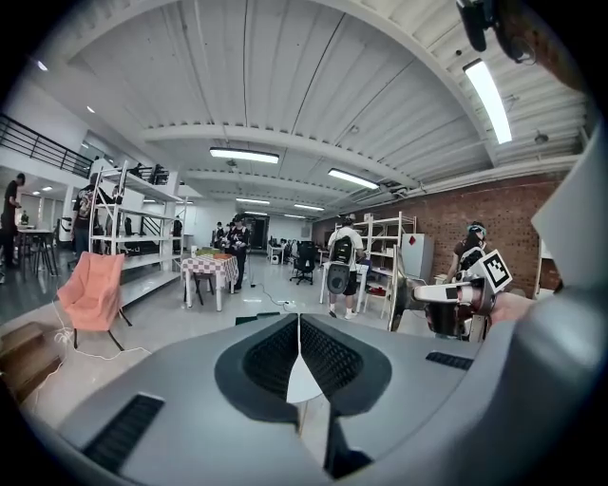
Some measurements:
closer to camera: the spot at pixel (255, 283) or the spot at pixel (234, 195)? spot at pixel (255, 283)
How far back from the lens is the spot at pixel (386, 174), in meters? 2.51
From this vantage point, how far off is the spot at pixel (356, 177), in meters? 2.57
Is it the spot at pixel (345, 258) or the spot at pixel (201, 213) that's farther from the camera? spot at pixel (201, 213)
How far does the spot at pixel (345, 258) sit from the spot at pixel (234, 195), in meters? 4.81
